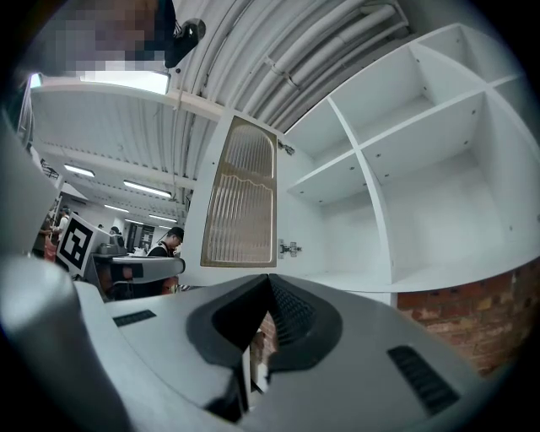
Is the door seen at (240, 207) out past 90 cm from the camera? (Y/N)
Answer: N.
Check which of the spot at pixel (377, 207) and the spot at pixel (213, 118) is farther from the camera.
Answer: The spot at pixel (213, 118) is further away.
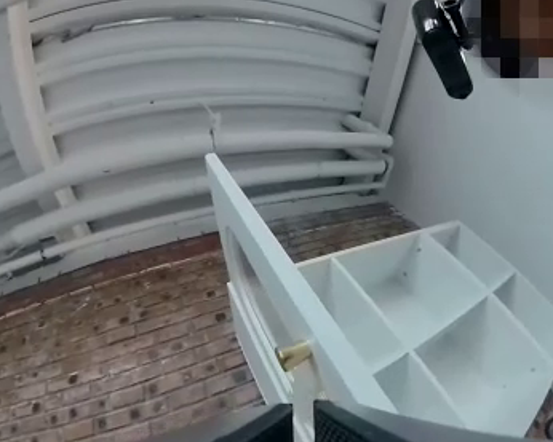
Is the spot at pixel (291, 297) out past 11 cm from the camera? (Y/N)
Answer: Y.
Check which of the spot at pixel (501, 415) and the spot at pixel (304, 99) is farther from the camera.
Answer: The spot at pixel (304, 99) is further away.
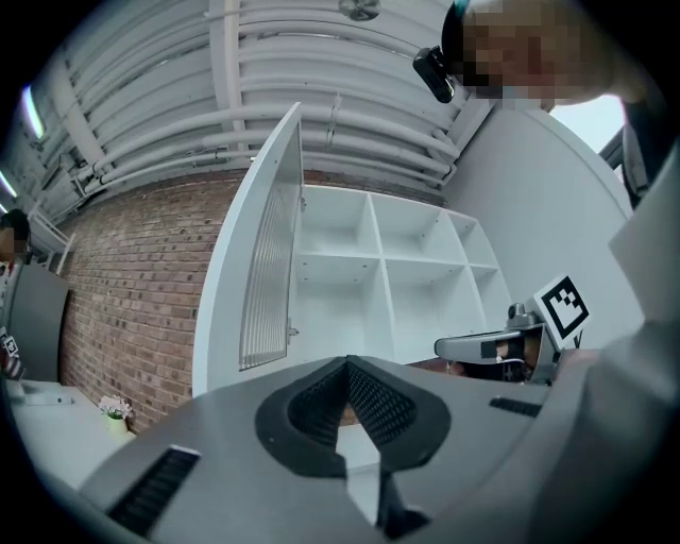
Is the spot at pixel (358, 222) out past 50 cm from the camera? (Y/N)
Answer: Y.
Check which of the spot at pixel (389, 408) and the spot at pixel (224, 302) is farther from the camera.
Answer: The spot at pixel (224, 302) is further away.
